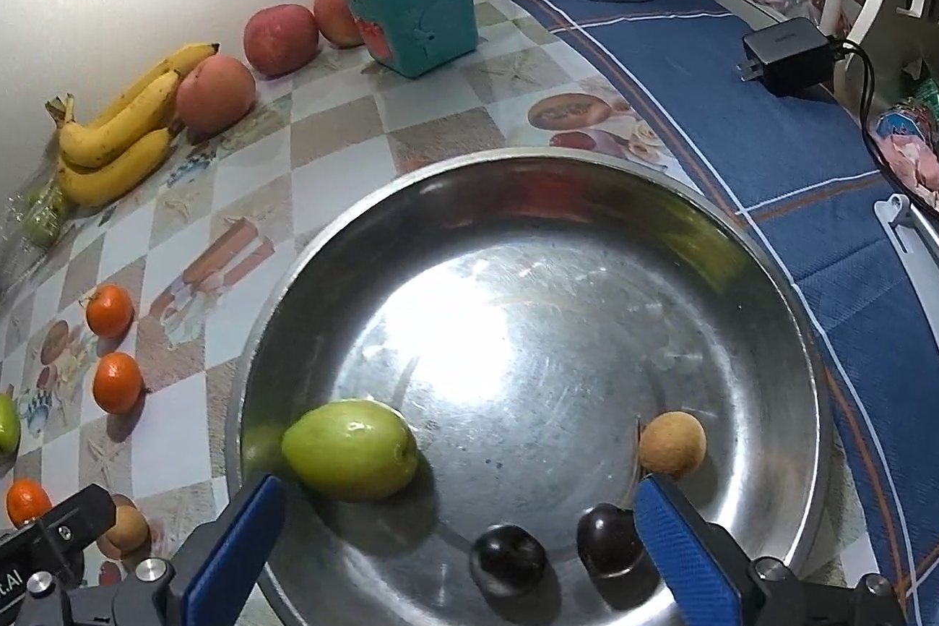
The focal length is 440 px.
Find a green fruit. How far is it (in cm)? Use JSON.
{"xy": [352, 448], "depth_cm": 14.7}
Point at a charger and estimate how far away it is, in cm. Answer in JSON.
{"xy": [781, 73], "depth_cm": 20.6}
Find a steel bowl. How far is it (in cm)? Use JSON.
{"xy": [529, 301], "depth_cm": 19.5}
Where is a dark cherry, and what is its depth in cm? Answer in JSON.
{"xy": [508, 562], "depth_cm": 13.6}
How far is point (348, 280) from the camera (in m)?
0.199
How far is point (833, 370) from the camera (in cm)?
15.2
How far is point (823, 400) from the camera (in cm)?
12.0
